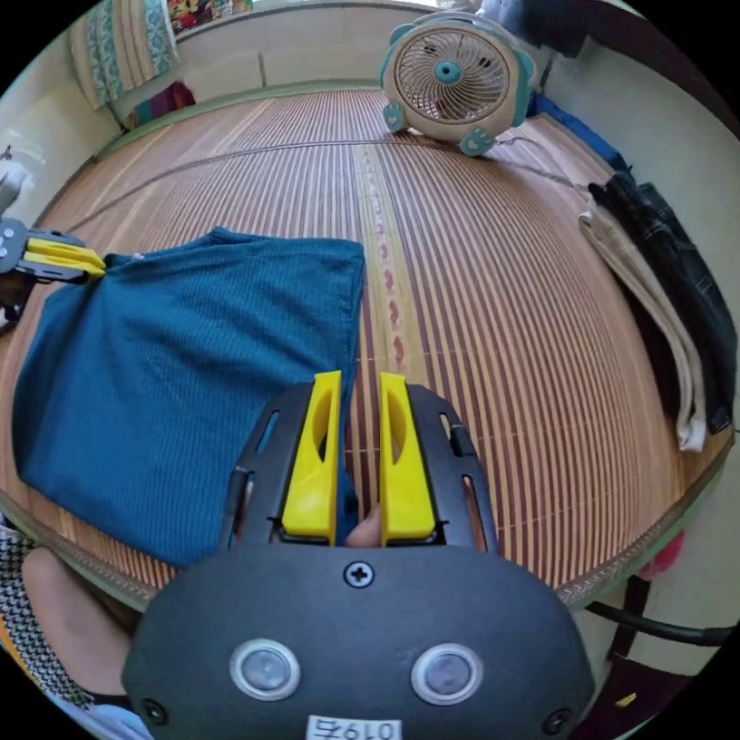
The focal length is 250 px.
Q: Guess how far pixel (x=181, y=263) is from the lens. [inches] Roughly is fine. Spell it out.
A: Twelve inches
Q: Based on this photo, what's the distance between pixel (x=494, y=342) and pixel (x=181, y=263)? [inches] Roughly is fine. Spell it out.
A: Eighteen inches
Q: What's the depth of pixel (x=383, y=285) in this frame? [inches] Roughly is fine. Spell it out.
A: Thirteen inches
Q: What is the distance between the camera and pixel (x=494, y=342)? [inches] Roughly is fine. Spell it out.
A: Eleven inches
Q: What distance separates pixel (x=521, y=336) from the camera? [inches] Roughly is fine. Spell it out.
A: Twelve inches
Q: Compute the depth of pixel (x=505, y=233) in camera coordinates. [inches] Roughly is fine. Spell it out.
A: Fifteen inches
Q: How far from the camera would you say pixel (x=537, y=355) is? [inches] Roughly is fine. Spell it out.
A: Eleven inches
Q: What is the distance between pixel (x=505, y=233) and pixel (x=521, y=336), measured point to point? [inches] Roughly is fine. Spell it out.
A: Eight inches
